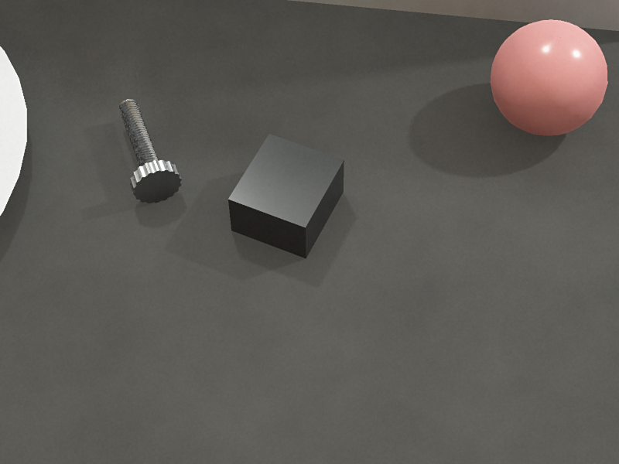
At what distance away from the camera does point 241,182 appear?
568 mm

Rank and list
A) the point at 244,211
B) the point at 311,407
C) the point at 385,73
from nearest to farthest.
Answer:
the point at 311,407 → the point at 244,211 → the point at 385,73

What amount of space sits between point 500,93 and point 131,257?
19.4 cm

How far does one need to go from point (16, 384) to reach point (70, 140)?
0.460 ft

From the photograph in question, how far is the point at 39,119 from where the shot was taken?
2.049 feet

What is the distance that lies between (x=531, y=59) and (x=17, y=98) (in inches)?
10.04

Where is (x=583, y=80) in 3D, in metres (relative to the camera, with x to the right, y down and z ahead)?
(0.130, -0.071, 0.574)

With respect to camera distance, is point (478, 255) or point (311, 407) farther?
point (478, 255)

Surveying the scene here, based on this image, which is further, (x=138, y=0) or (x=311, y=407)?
(x=138, y=0)

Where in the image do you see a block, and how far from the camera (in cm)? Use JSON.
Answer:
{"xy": [286, 196], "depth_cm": 56.3}

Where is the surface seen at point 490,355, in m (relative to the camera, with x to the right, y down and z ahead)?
(0.080, 0.055, 0.541)

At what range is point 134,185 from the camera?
578 millimetres

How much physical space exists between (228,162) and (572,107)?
170 mm

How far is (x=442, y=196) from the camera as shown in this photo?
593 millimetres

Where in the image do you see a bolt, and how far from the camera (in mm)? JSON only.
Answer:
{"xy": [151, 171], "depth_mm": 574}

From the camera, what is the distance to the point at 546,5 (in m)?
0.651

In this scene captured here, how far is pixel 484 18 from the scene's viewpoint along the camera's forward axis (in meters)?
0.664

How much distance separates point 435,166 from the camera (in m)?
0.604

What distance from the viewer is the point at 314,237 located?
574 mm
